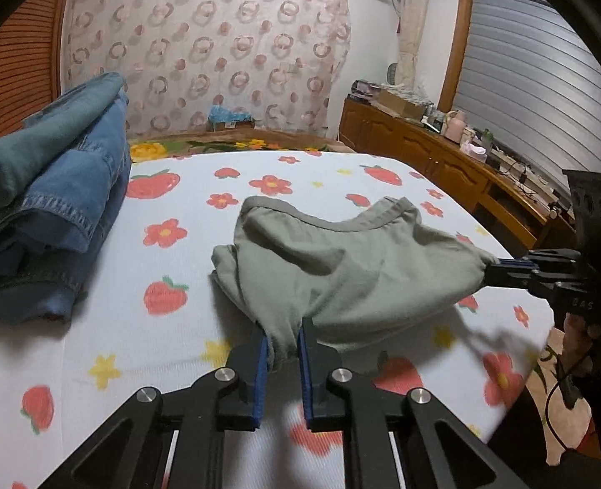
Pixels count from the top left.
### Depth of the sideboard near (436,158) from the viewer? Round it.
approx. 136 cm

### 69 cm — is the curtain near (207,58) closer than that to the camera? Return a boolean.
false

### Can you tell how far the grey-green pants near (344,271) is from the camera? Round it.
approx. 14 cm

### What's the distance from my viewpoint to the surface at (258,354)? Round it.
approx. 9 cm

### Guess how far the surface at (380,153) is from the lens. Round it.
approx. 179 cm

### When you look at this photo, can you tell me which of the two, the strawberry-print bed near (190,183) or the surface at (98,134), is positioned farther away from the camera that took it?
the strawberry-print bed near (190,183)

